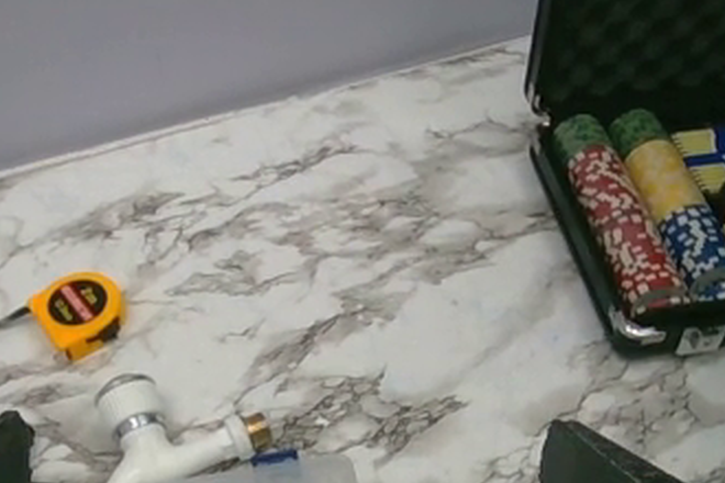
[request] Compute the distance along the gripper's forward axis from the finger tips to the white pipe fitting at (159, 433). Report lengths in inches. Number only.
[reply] 7.9
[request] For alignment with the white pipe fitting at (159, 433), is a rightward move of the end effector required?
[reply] no
